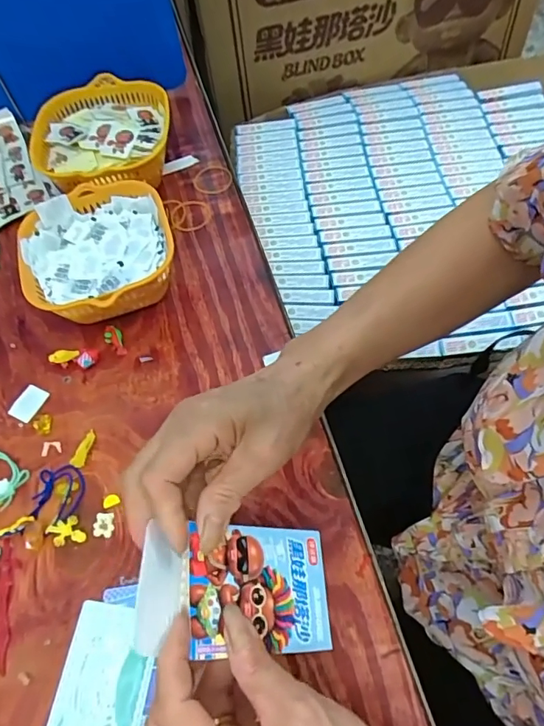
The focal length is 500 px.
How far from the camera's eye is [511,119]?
28.83 inches

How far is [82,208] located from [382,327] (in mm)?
336

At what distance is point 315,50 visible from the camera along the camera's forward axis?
74.7 centimetres

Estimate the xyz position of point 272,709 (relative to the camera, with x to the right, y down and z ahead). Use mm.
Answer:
(0, 156, 223)

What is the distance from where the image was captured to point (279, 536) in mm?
300

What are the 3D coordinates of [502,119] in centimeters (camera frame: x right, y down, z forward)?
(34.1, -35.9, 73.4)

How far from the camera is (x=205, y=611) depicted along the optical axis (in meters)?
0.25

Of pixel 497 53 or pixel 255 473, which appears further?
pixel 497 53

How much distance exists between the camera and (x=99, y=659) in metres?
0.34

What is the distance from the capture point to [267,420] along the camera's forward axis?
0.27 meters

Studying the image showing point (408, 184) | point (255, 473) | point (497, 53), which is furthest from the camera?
point (497, 53)

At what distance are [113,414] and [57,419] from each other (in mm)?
49

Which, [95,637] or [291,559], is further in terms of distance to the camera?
[95,637]

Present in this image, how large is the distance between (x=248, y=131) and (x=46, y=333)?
0.46m

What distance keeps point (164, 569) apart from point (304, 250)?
0.46 metres

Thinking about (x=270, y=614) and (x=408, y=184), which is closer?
(x=270, y=614)

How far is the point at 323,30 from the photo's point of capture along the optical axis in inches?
28.69

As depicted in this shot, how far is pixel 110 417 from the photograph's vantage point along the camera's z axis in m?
0.43

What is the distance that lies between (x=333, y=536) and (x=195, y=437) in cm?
16.8

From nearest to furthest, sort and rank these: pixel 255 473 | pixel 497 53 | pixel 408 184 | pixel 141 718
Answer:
pixel 255 473, pixel 141 718, pixel 408 184, pixel 497 53

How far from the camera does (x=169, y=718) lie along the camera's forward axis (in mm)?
210

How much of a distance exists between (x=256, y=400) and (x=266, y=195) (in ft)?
1.60

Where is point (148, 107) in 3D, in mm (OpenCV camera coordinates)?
(-141, -291, 565)
